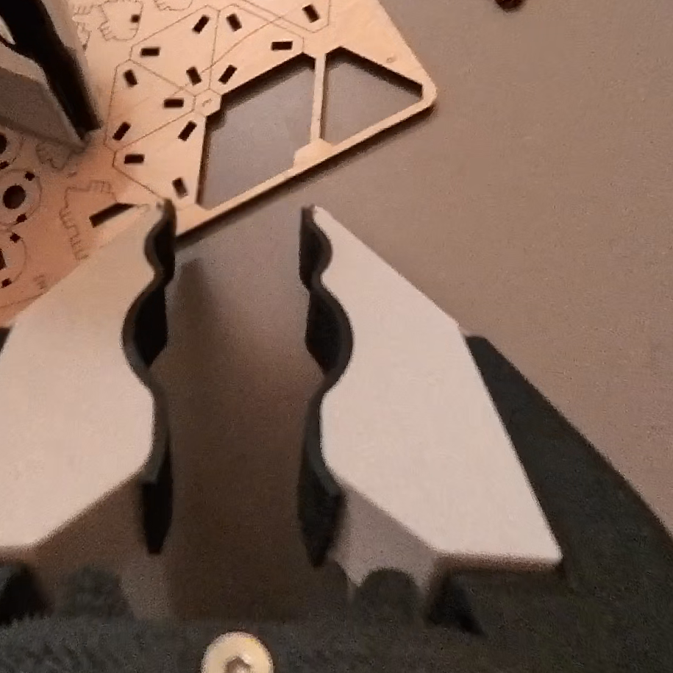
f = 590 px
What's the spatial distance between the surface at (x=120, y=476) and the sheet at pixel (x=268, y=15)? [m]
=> 0.148
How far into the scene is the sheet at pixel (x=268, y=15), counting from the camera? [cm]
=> 16.5
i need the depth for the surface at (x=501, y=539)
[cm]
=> 7.1
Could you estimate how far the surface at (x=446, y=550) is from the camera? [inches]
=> 2.7
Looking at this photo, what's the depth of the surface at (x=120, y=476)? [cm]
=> 6.9
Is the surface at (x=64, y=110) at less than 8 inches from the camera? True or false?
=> true
